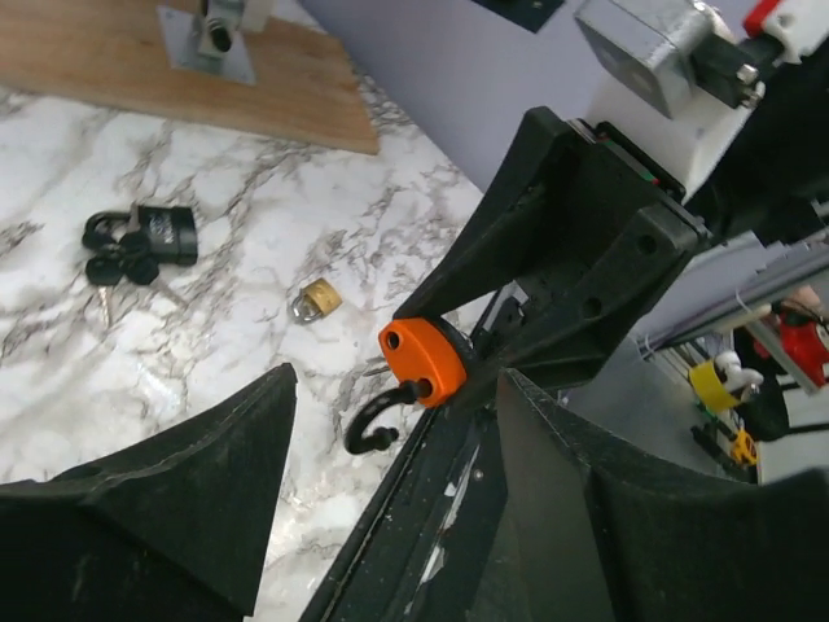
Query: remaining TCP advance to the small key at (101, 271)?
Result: ~224 millimetres
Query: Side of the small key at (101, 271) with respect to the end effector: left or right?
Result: left
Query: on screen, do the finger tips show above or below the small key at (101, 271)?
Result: below
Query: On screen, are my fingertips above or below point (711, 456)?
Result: above
